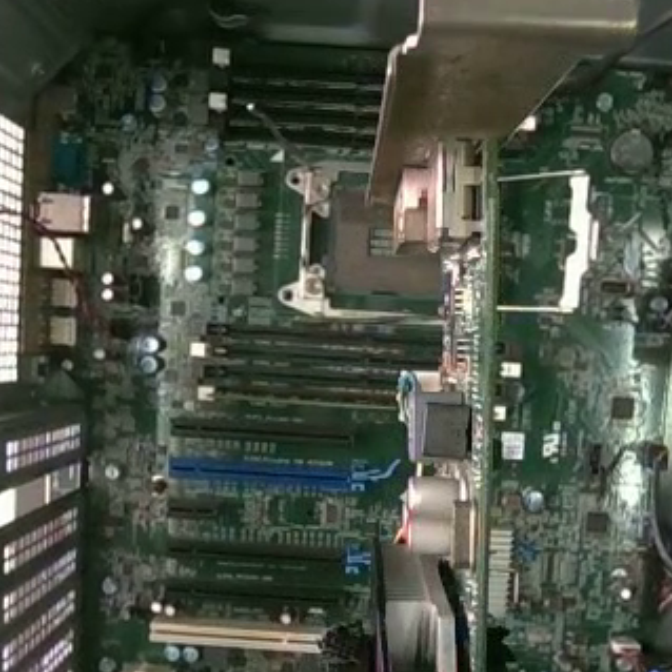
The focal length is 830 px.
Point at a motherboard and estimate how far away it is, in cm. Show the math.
Pixel: (247, 323)
Endpoints: (68, 370), (664, 378)
Size in pixels = sqrt((664 - 68)^2 + (378 - 370)^2) = 596 px
Physical size ≈ 29.5 cm
Depth = focal length * physical size / size in pixels = 830 * 29.5 / 596 = 41.1 cm
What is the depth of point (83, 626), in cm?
42.1
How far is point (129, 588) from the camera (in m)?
0.42
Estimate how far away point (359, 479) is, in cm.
40.3
